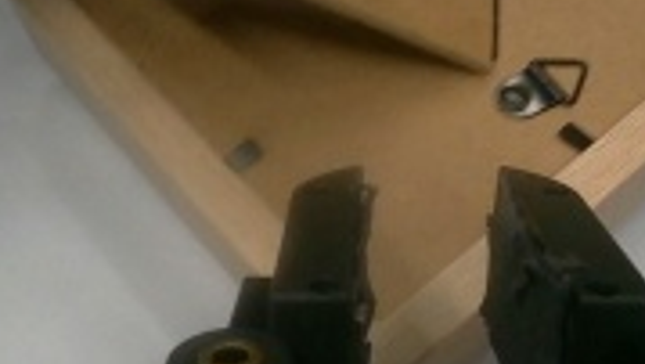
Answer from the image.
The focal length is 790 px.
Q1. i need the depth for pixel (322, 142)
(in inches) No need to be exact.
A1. Somewhere near 5 in.

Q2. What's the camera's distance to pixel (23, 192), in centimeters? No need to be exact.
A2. Roughly 17 cm.

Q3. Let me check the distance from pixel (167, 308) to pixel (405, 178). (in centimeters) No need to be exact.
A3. Roughly 6 cm.

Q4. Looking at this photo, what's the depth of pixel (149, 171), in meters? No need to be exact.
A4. Somewhere near 0.15 m.

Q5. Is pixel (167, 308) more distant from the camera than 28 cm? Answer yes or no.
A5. No.

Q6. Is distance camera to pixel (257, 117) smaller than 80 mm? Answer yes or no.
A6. No.

